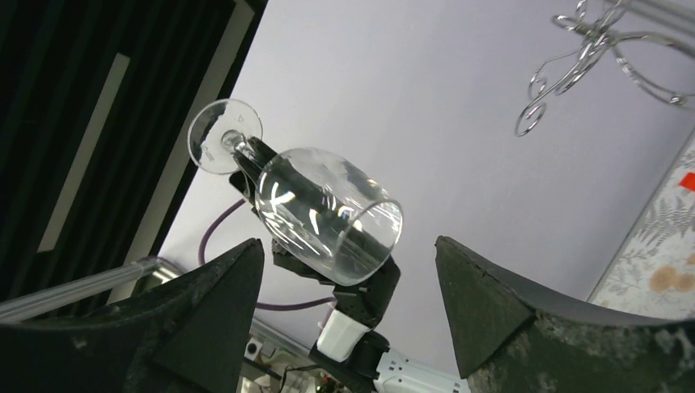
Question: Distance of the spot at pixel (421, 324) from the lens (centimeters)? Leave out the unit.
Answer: 84.4

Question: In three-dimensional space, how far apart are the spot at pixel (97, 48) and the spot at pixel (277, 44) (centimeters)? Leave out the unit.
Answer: 134.8

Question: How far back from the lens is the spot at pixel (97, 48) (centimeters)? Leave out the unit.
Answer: 166.8

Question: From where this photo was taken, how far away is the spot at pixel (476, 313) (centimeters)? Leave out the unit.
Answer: 10.1

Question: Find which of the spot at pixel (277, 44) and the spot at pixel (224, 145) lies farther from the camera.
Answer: spot at pixel (277, 44)

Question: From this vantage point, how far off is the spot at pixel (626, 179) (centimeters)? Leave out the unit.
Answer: 74.8

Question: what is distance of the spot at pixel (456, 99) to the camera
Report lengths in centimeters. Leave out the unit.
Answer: 79.7

